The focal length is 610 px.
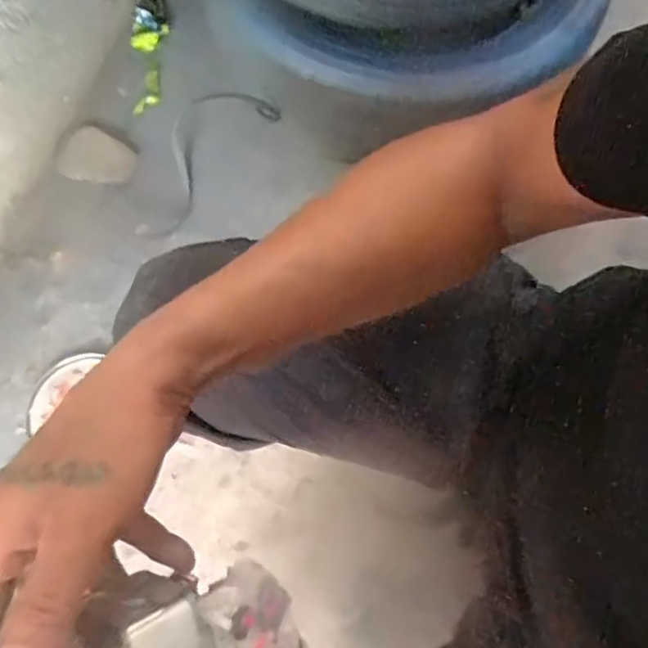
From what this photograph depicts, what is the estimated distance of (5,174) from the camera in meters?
0.730

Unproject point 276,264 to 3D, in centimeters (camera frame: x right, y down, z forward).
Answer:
(-2.4, -3.0, 30.6)

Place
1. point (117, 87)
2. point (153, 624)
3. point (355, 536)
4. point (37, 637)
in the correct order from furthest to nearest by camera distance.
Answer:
1. point (117, 87)
2. point (355, 536)
3. point (153, 624)
4. point (37, 637)

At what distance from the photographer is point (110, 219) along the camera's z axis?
2.687 ft

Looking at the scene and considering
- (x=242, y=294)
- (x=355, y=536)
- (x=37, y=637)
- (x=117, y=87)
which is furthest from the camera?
(x=117, y=87)

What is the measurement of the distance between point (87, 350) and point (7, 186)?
0.729 ft

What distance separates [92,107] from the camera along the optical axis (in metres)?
0.840

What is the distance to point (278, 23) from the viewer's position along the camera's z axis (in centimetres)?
70.1

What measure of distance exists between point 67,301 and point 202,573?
0.396 meters

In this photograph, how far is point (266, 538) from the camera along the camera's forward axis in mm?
762

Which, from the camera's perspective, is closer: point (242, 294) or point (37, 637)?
point (37, 637)

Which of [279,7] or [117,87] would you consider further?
[117,87]

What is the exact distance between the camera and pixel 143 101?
0.878 m

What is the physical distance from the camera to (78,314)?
80.5cm

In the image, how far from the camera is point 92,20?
796 millimetres

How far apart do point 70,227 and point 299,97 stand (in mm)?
349

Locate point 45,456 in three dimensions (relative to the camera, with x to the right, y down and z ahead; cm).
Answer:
(-11.4, 5.4, 24.9)

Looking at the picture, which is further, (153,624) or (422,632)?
(422,632)

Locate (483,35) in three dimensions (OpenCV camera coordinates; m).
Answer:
(0.185, -0.333, 0.704)

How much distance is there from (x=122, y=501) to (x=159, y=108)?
0.732 meters

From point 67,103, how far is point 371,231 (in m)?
0.652

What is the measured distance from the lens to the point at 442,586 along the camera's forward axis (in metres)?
0.778

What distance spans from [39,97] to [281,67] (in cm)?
30.9
